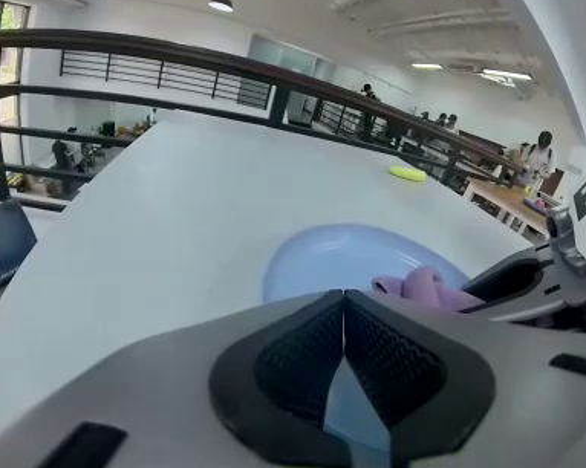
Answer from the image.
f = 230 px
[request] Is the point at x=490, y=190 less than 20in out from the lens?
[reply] no
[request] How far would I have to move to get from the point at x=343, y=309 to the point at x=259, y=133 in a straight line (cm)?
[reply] approximately 71.8cm
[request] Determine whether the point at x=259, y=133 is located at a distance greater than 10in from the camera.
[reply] yes
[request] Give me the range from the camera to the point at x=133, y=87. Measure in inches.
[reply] approximately 196.6in
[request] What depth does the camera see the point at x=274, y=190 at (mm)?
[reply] approximately 410mm
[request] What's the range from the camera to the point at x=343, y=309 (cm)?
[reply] approximately 11.0cm
